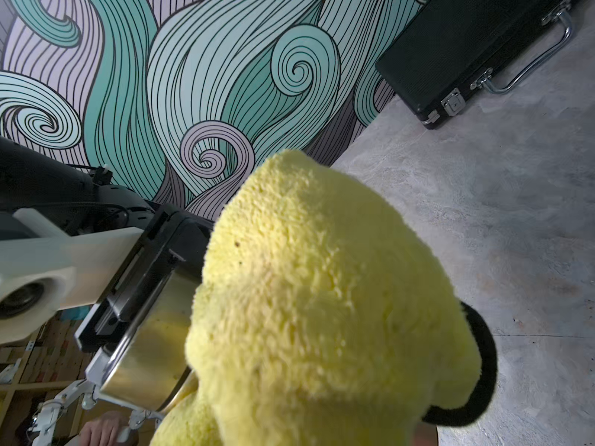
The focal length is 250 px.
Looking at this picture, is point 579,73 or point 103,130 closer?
point 579,73

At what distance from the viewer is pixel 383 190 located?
1.662 ft

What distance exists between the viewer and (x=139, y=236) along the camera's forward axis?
0.549ft

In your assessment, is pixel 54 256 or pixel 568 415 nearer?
pixel 54 256

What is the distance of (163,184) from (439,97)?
0.640 m

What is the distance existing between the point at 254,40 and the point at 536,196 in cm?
52.1

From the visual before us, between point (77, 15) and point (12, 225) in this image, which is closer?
point (12, 225)

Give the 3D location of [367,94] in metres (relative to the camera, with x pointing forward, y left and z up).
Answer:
(0.600, -0.170, 0.290)

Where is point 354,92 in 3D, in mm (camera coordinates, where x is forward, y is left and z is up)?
(593, -137, 290)

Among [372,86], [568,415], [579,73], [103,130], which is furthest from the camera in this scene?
[372,86]

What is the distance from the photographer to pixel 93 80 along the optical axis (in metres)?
0.462

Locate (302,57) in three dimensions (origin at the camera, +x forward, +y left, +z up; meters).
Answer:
(0.520, -0.011, 0.323)

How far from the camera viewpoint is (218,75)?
1.678ft

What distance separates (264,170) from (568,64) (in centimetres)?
50.4

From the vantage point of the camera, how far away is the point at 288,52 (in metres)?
0.508

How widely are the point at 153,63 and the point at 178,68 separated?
0.042m

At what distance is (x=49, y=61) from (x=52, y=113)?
0.089m

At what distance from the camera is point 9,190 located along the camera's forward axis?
157 millimetres

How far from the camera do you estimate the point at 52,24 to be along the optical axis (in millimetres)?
402

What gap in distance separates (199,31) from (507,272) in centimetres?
60.7

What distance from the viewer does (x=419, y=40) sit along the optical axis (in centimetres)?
46.2

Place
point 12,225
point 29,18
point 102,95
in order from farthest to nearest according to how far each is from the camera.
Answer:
point 102,95, point 29,18, point 12,225

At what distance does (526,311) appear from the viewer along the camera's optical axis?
29.9 cm
